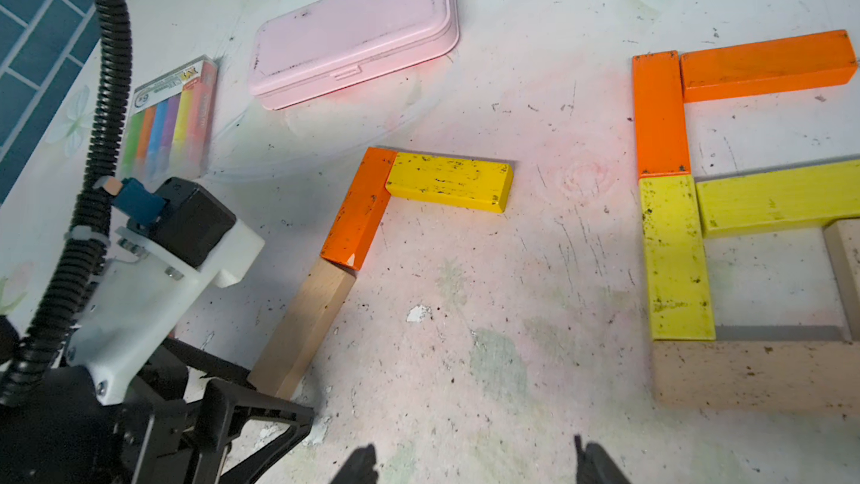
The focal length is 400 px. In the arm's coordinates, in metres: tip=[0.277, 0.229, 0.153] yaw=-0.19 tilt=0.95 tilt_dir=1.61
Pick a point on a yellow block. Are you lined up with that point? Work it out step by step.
Yellow block: at (450, 184)
Going straight down, the gripper lands at: (550, 452)
Offset right in the picture ≈ -0.053 m
Offset up in the picture ≈ 0.156 m
Picture right, in the arm's axes = (cos(yaw), sin(yaw)) = (cos(-0.19), sin(-0.19)) = (0.982, -0.189)
Picture up, in the arm's axes = (-sin(yaw), cos(yaw)) = (0.189, 0.982)
Move = offset right · picture right + offset up · picture up = -0.053 · (0.982, -0.189) + 0.156 · (0.189, 0.982) = (-0.023, 0.163) m
New position = tip + move = (0.277, 0.229) + (-0.023, 0.163) = (0.254, 0.392) m
Length of the move = √((-0.023)² + 0.163²) = 0.165 m
Lined up (within 0.02 m)? 0.165 ≥ 0.02, so no
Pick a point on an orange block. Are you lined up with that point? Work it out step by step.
Orange block: at (363, 208)
Going straight down, the gripper lands at: (550, 452)
Offset right in the picture ≈ -0.121 m
Offset up in the picture ≈ 0.148 m
Picture right, in the arm's axes = (cos(yaw), sin(yaw)) = (cos(-0.19), sin(-0.19)) = (0.982, -0.189)
Picture up, in the arm's axes = (-sin(yaw), cos(yaw)) = (0.189, 0.982)
Move = offset right · picture right + offset up · picture up = -0.121 · (0.982, -0.189) + 0.148 · (0.189, 0.982) = (-0.091, 0.168) m
New position = tip + move = (0.277, 0.229) + (-0.091, 0.168) = (0.186, 0.397) m
Length of the move = √((-0.091)² + 0.168²) = 0.191 m
Lined up (within 0.02 m)? 0.191 ≥ 0.02, so no
